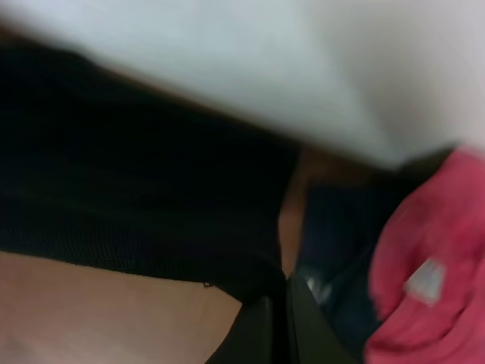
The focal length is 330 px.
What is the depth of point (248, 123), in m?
0.457
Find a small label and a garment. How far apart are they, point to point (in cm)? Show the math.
Small label: pixel (424, 283), depth: about 29.4 cm
Garment: pixel (469, 226), depth: about 31.8 cm
Offset in the image plane: about 7.2 cm
Depth offset = 31.8 - 29.4 = 2.4 cm
Distance = sqrt(offset in the image plane^2 + depth offset^2) = sqrt(7.2^2 + 2.4^2) = 7.6 cm
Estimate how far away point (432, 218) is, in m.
0.329
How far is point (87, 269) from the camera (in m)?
0.368
